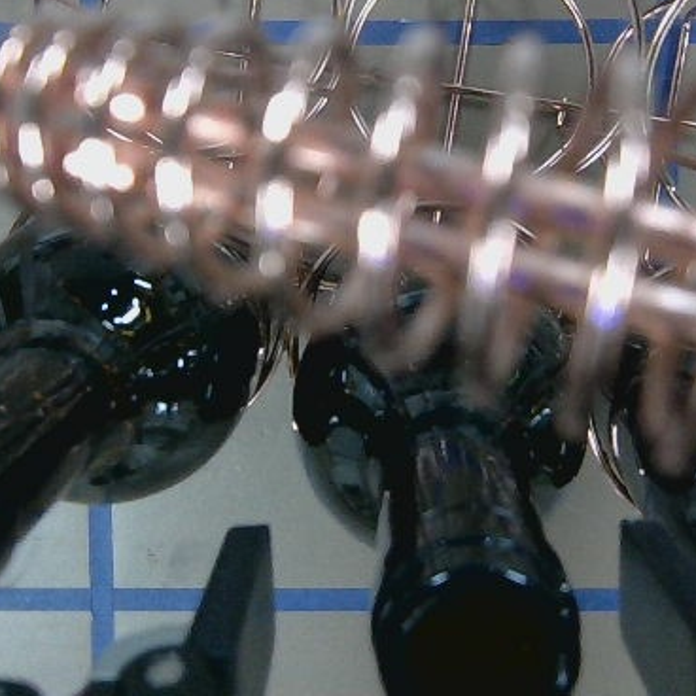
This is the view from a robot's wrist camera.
Prompt: What's the move from fingertips to the twisted handle at pixel (432, 224), per gripper axis?
Response: 0.9 centimeters to the left / 7.0 centimeters up / 10.5 centimeters back.

